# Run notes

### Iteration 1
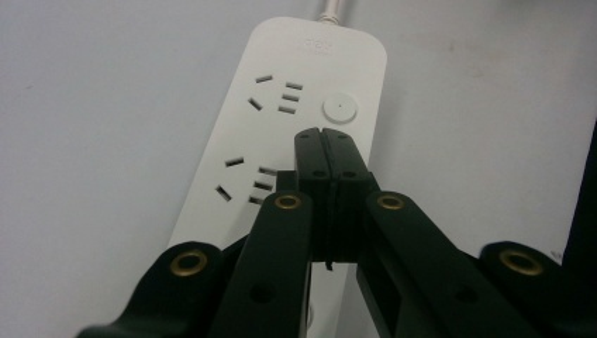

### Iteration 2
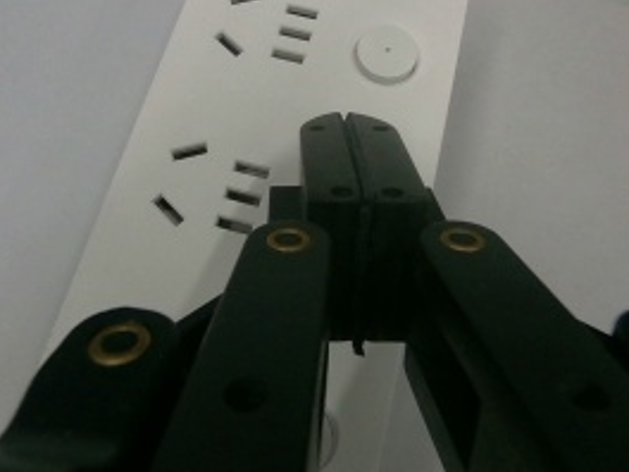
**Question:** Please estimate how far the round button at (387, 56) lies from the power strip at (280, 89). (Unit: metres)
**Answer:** roughly 0.026 m

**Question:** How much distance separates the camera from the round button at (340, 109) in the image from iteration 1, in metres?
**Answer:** roughly 0.133 m

